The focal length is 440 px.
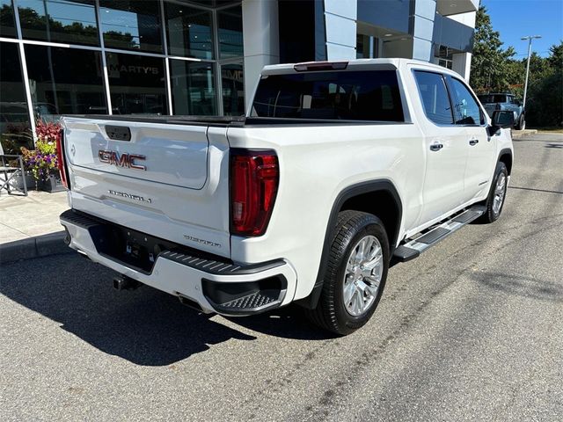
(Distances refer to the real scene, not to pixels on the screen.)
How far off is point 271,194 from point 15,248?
3.87 m

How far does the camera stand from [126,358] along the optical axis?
3.02 m

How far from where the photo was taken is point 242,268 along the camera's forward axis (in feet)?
7.79

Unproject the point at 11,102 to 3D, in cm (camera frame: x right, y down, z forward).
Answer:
(-524, -211, 861)

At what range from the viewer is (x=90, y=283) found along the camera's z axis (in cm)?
423

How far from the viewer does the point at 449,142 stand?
4207 millimetres

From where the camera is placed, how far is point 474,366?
9.61 ft

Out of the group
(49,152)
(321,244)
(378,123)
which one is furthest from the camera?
(49,152)

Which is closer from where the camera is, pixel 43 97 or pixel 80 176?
pixel 80 176

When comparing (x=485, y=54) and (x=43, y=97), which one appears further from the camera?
(x=485, y=54)

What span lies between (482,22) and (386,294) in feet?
176

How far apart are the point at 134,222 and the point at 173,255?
1.74 ft

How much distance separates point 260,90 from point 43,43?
21.6 feet

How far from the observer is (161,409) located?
8.28 ft

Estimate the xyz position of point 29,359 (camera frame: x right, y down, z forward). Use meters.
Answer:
(-1.72, 1.01, 3.03)

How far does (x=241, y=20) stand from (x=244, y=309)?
11133 mm

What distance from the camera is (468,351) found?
3.11 metres

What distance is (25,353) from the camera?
3.09m

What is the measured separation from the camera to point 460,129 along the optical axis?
4.49 m

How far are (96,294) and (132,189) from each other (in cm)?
158

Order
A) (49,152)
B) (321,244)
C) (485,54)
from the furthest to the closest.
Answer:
(485,54) > (49,152) > (321,244)

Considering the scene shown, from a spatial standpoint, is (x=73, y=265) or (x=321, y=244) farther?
(x=73, y=265)

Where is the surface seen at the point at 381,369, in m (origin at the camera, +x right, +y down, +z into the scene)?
(0.65, 1.04, 2.90)
